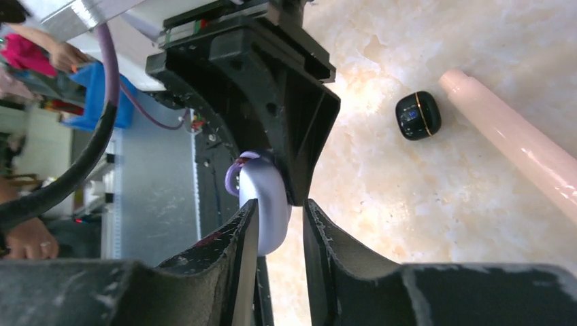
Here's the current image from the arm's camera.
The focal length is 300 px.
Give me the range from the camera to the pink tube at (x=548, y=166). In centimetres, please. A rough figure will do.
24 centimeters.
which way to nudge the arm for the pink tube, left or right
Right.
